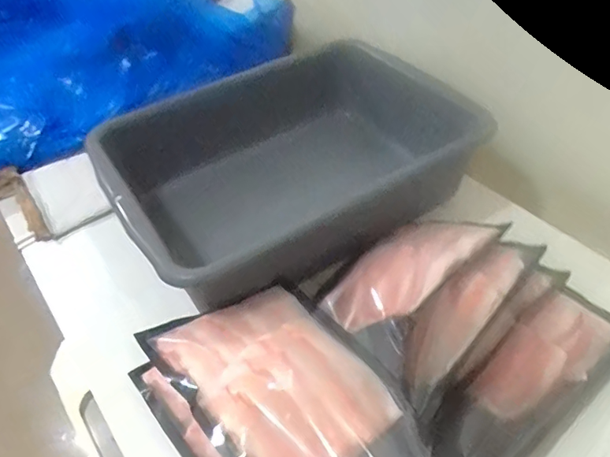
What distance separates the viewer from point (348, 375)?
0.50 metres

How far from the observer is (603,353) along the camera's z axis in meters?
0.59

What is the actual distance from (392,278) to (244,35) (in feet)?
2.04

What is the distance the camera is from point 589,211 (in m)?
0.82

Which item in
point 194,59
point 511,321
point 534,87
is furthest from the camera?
point 194,59

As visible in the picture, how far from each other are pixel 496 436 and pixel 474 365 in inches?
2.90

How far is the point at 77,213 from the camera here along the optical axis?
0.81 metres

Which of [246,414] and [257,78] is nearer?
[246,414]

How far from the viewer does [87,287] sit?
0.92 m

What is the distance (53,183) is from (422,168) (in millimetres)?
608

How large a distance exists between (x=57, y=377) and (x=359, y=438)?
736mm

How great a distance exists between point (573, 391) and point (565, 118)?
17.82 inches

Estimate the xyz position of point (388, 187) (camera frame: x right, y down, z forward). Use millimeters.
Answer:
(115, -56, 689)

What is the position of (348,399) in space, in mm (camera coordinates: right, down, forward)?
(43, 168, 487)

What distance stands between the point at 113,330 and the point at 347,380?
67.0cm

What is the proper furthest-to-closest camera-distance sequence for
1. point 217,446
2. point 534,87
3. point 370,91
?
point 370,91 > point 534,87 > point 217,446

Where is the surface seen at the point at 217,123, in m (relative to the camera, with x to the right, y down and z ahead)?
(-0.148, -0.178, 0.839)

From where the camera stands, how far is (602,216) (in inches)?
32.25

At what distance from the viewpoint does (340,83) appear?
931 mm

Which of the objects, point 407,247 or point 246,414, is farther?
point 407,247

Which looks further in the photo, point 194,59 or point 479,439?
point 194,59

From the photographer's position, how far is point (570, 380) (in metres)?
0.56

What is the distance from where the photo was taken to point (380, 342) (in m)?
0.54
